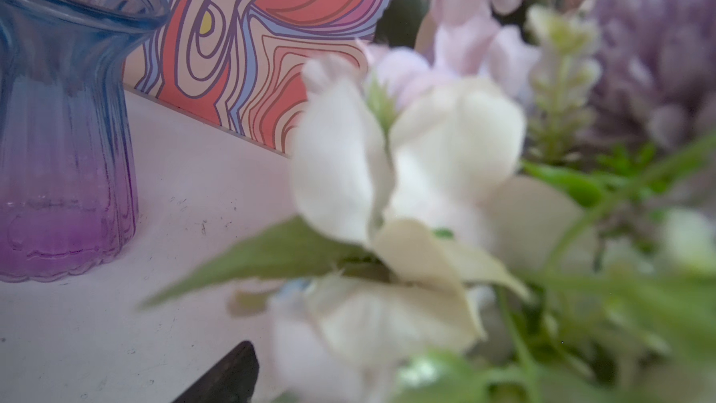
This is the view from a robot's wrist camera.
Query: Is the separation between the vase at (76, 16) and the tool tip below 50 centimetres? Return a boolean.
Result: True
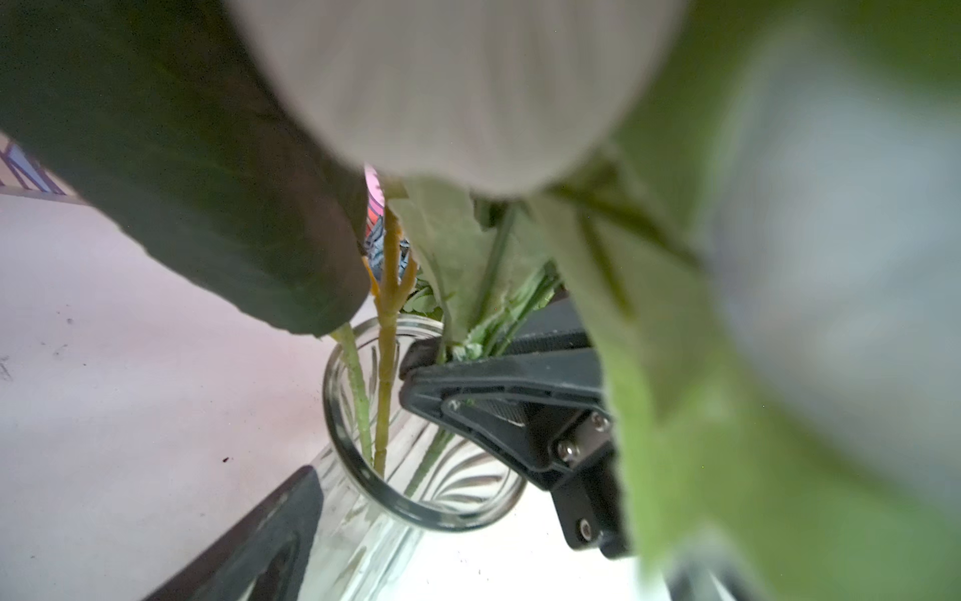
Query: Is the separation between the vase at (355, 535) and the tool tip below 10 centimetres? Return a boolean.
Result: False
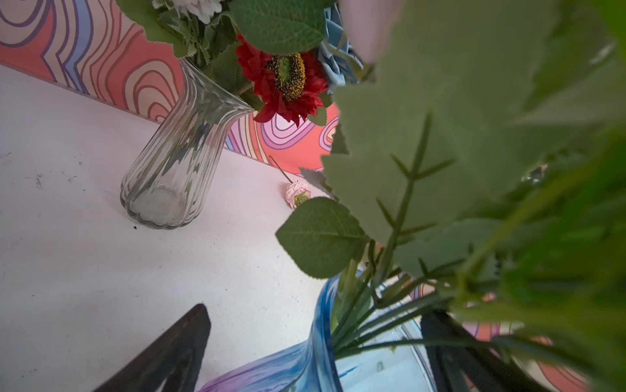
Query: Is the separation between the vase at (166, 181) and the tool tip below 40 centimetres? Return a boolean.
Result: True
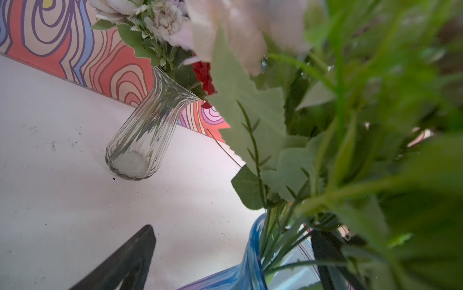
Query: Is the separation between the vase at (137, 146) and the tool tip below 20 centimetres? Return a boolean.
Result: False
